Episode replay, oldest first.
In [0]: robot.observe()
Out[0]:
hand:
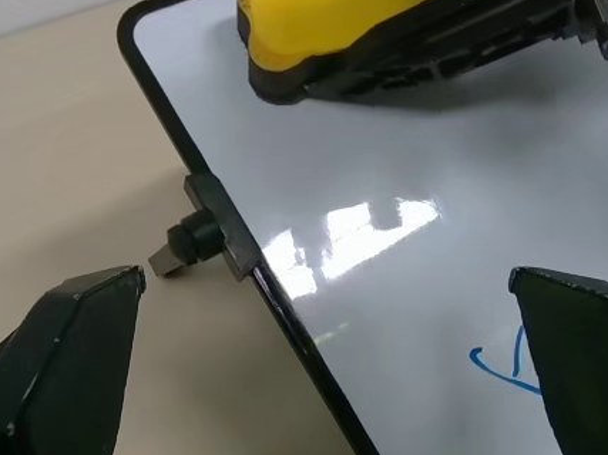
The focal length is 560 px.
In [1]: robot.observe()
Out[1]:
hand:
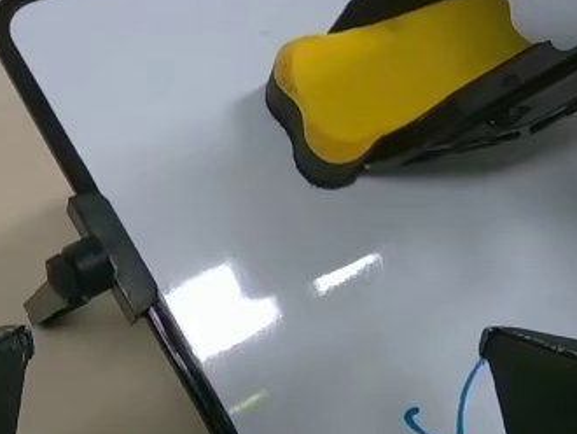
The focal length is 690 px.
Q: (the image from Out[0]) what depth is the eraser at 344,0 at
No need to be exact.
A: 17 cm.
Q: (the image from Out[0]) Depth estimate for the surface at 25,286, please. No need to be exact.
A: 27 cm.
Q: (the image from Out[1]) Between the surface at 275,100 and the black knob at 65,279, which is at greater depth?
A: The surface at 275,100.
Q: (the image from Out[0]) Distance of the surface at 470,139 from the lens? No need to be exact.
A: 19 cm.
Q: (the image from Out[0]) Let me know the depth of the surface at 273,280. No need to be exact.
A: 16 cm.
